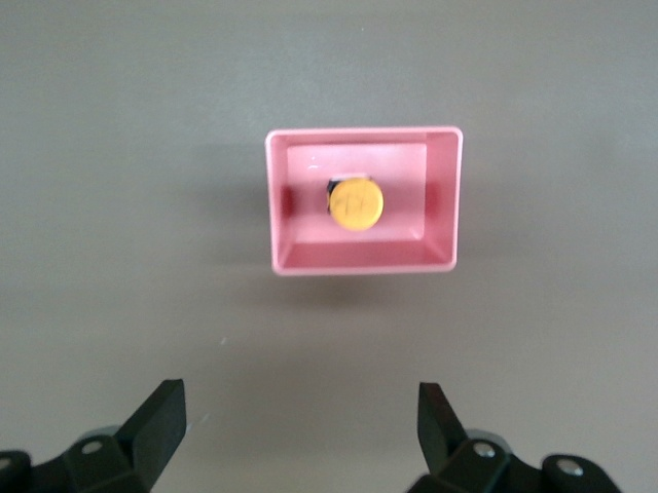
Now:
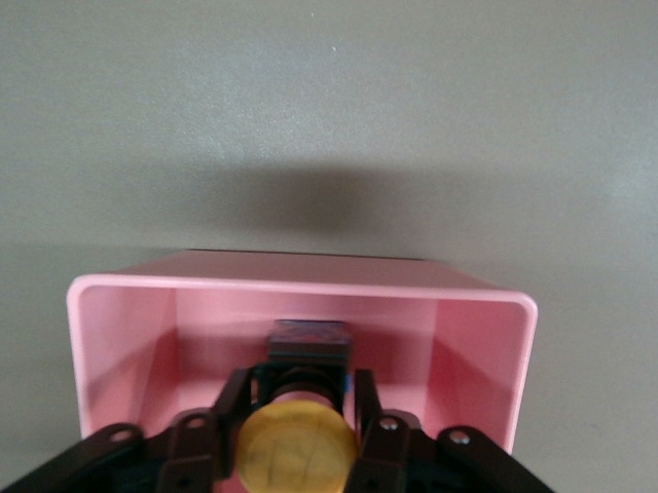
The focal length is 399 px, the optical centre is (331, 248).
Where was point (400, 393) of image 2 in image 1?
[409, 218]
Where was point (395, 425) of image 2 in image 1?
on the gripper
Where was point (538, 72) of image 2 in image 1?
[470, 31]
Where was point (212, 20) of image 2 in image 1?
[300, 19]
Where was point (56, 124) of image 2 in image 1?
[224, 80]
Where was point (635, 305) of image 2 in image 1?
[539, 159]
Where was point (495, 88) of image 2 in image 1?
[448, 42]
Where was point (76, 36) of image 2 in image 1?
[234, 34]
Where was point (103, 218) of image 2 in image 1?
[248, 127]
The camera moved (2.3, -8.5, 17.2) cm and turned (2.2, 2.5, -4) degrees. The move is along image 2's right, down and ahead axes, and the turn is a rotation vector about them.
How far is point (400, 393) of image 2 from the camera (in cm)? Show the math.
Same point in image 1: (409, 218)
Lens distortion: small
Corrected for the turn = (409, 218) rotated by (-2.2, -2.5, 4) degrees = (392, 238)
Disparity in y = 238 - 393 = -155 px
Pixels from centre = 238 - 248 = -10 px
Depth = (focal length * move down - pixels from centre * move ahead) / disparity = (399 * (-8.5) - (-10) * 17.2) / (-155) = (-3391.5 - (-172)) / (-155) = -3219.5 / (-155) = 20.8 cm
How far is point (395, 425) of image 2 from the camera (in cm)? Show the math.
Same point in image 1: it moves with the camera, so can't triangulate
Depth by eye: about 11.5 cm
